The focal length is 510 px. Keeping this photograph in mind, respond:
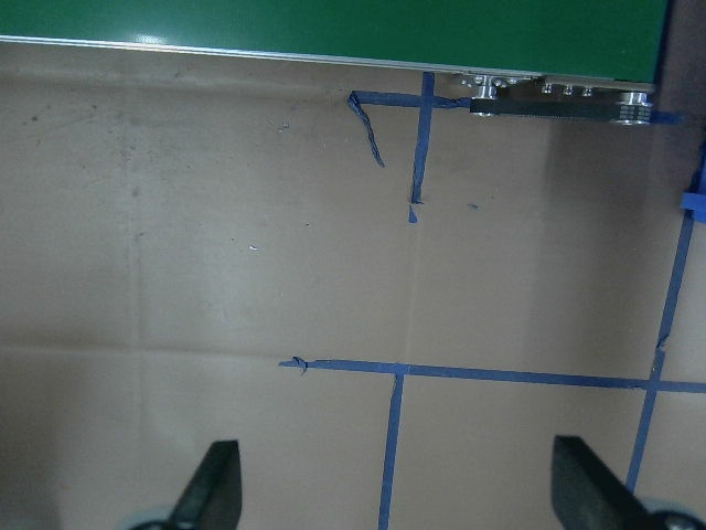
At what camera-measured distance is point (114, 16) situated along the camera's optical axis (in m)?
0.349

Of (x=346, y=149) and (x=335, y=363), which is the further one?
(x=335, y=363)

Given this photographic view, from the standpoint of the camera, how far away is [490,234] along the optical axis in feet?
1.489

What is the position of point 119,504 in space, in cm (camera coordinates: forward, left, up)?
(51.7, 23.8, -24.2)

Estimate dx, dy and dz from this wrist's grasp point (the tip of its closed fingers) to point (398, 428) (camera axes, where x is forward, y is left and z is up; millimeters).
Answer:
(336, -30, -101)

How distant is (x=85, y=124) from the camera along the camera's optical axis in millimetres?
435

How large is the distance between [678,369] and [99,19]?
56.4cm

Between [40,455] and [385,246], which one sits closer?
[385,246]

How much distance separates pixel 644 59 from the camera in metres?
0.351

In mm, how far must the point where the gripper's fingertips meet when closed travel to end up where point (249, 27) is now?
302

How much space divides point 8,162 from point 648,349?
59.8cm

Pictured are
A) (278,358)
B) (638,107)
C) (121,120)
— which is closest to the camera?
(638,107)

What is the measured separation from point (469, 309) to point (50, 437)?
16.72 inches

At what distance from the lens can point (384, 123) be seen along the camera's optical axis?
43.3 cm

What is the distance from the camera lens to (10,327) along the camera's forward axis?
18.72 inches

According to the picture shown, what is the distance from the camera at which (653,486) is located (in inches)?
20.02

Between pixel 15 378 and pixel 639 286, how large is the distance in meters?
0.588

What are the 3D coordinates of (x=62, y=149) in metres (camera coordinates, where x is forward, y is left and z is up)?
(0.440, 0.252, 0.099)

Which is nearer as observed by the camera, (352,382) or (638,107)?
(638,107)

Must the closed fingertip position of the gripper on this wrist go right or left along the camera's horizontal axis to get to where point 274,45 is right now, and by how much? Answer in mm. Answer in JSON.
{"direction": "left", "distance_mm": 67}

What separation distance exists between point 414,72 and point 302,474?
0.389 meters

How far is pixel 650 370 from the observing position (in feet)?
1.579

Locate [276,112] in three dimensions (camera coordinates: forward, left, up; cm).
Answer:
(43.2, 6.6, 12.9)

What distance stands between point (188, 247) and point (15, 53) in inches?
8.29

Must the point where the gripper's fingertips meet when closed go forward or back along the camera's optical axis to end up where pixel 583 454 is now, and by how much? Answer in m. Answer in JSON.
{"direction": "back", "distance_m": 0.029}

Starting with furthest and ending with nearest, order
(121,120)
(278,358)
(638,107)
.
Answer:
(278,358), (121,120), (638,107)

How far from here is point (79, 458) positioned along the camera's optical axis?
50.6 centimetres
